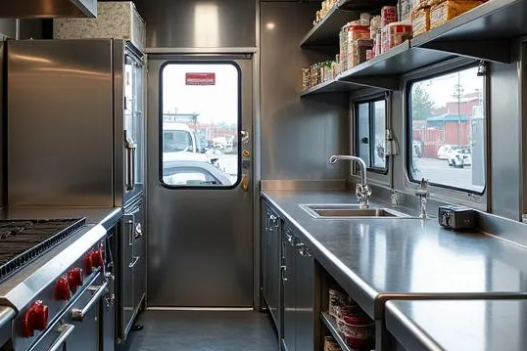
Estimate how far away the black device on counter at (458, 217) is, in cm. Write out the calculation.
Edges: (437, 217), (479, 221)
Real span ≈ 17.3 cm
Span in pixels = √((479 - 437)² + (221 - 217)²) = 42 px
Focal length ≈ 640 px
Distance from the camera = focal length · real span / span in pixels = 640 · 17.3 / 42 = 263.6 cm
